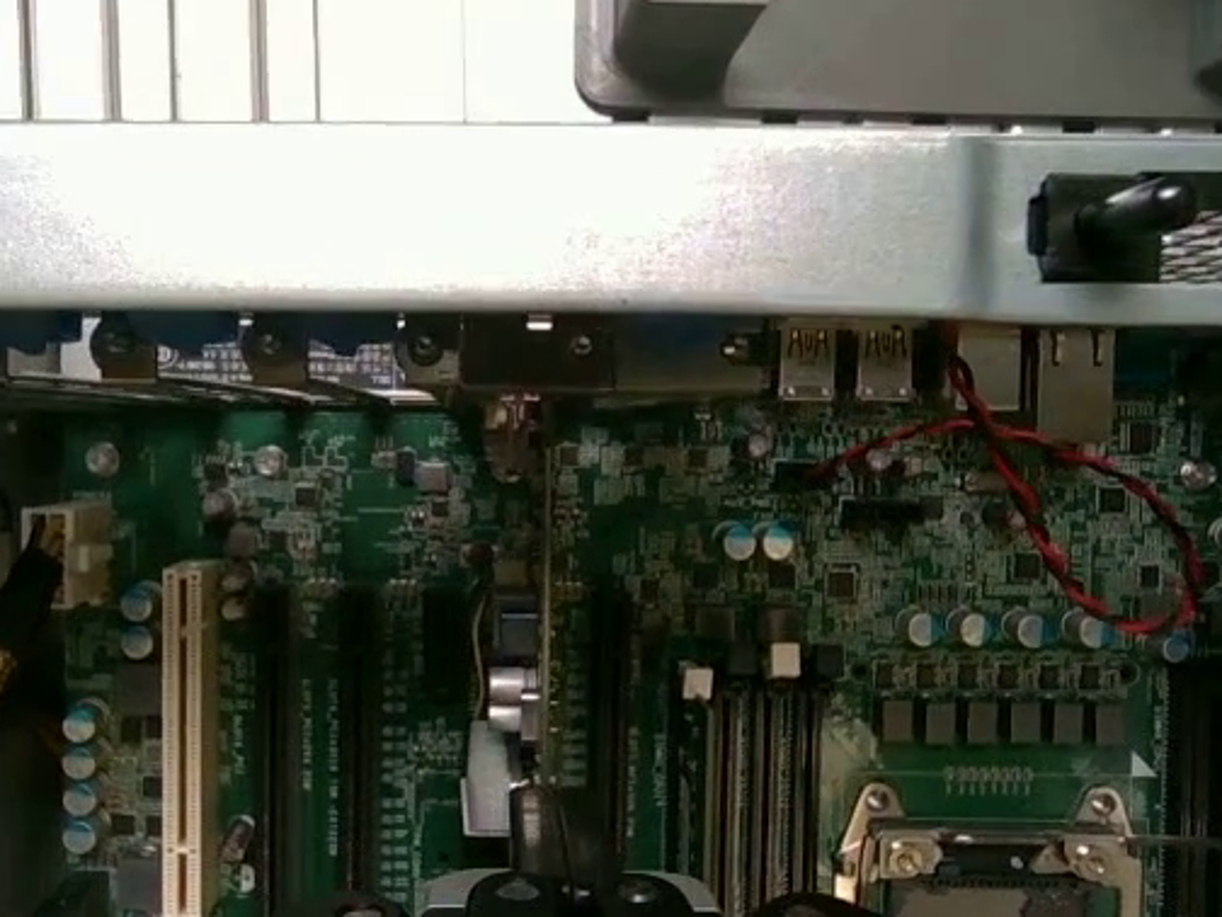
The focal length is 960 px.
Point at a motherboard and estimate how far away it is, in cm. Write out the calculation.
Position in the image: (808, 678)
Edge pixels: (67, 669), (1170, 694)
Span in the image = sqrt((1170 - 67)^2 + (694 - 669)^2) = 1103 px
Actual span ≈ 27.6 cm
Depth = focal length * actual span / span in the image = 960 * 27.6 / 1103 = 24.0 cm
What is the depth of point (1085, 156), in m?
0.085
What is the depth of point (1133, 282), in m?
0.085
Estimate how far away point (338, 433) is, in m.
0.237
